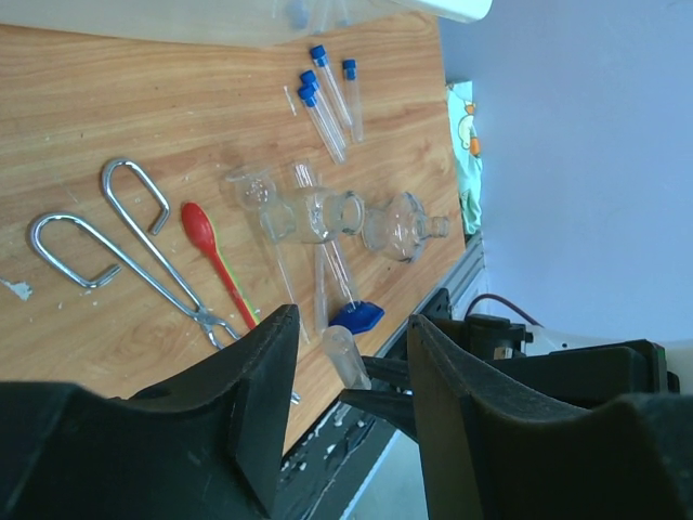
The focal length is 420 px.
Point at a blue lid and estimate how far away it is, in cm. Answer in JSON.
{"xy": [360, 316], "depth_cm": 41.1}
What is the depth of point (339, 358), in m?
0.190
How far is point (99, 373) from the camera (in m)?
0.248
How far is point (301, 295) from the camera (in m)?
0.396
